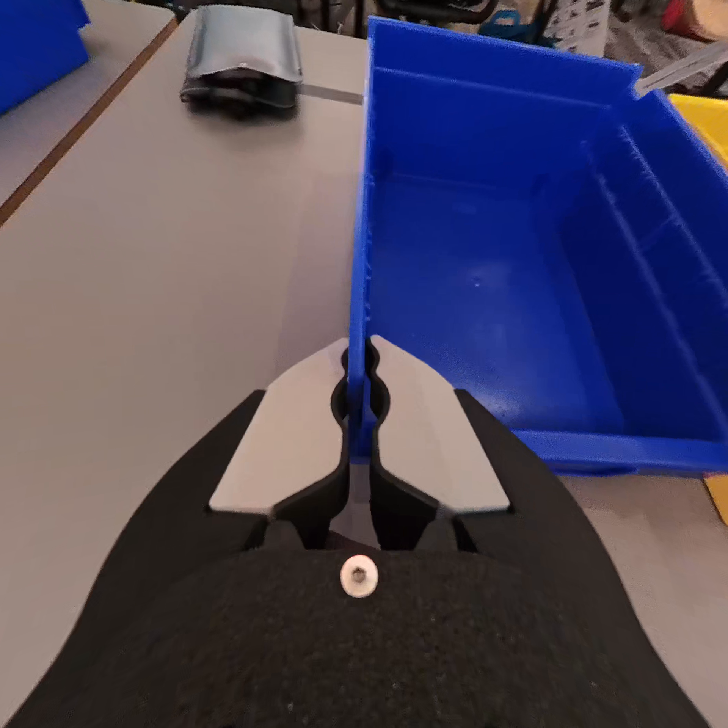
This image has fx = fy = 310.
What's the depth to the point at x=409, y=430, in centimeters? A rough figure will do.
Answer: approximately 8 centimeters
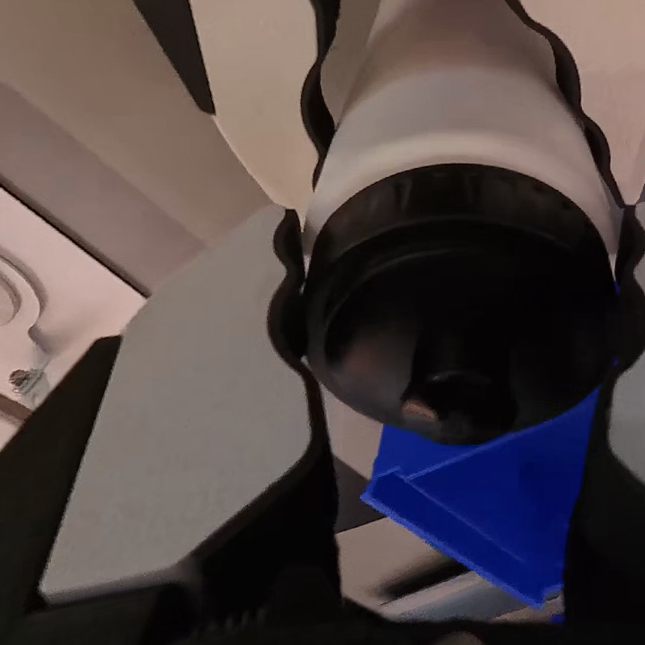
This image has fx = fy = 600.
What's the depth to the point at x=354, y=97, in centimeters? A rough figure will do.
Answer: approximately 15 centimeters
